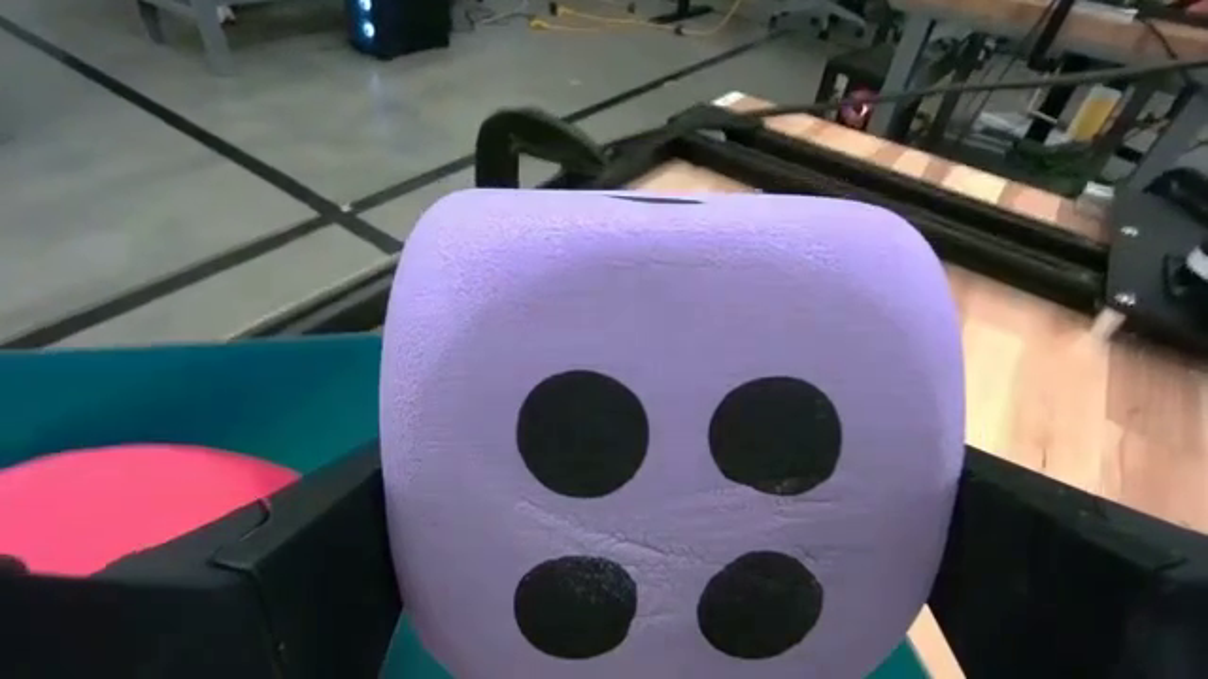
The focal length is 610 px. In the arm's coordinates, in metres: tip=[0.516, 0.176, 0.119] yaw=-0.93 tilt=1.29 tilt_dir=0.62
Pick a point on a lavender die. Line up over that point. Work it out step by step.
Lavender die: at (672, 415)
Going straight down, the gripper lands at: (664, 452)
Gap right in the picture ≈ -0.004 m
Gap up in the picture ≈ -0.022 m, ignoring height (the point only appears above the landing spot because of the viewpoint)
Picture right, in the arm's axes = (cos(yaw), sin(yaw)) = (cos(-0.93), sin(-0.93)) = (0.598, -0.802)
Picture up, in the arm's axes = (-sin(yaw), cos(yaw)) = (0.802, 0.598)
Move = gap right × picture right + gap up × picture up = -0.004 × (0.598, -0.802) + (-0.022) × (0.802, 0.598) = (-0.020, -0.010) m
New position = tip + move = (0.516, 0.176) + (-0.020, -0.010) = (0.496, 0.166) m
Length of the move = √((-0.020)² + (-0.010)²) = 0.022 m
Lined up before moving (within 0.02 m)? 0.022 ≥ 0.02, so no
